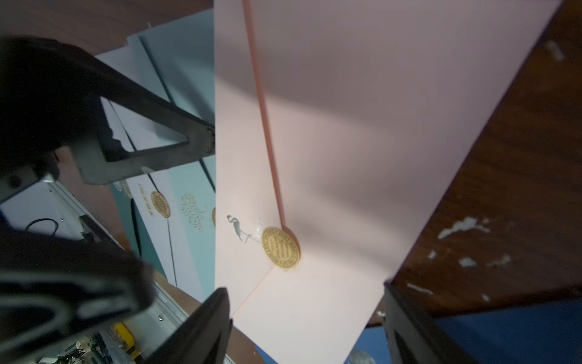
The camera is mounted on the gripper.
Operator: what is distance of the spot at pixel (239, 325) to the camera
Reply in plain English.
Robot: The spot at pixel (239, 325) sits about 171 millimeters away.
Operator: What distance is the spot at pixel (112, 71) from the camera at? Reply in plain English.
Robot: About 108 millimeters.
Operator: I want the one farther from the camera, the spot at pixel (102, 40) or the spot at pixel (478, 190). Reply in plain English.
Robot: It's the spot at pixel (102, 40).
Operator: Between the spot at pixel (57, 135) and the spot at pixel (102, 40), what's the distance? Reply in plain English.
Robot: Roughly 116 millimeters.
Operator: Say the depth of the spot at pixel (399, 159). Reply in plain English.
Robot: It's roughly 82 millimeters from the lens.
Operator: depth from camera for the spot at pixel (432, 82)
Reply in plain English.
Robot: 70 millimeters.
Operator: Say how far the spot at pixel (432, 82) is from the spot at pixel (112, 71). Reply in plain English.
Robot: The distance is about 151 millimeters.
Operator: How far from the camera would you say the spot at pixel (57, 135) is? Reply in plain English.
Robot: 109 millimeters.
